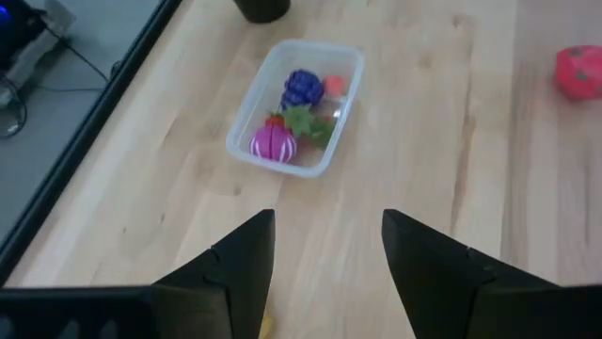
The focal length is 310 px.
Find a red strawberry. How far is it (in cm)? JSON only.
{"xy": [578, 75], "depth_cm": 31.4}
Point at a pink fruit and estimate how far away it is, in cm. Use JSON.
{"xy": [273, 145], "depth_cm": 33.2}
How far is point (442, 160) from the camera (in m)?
0.34
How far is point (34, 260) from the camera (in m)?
0.38
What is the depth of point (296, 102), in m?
0.36
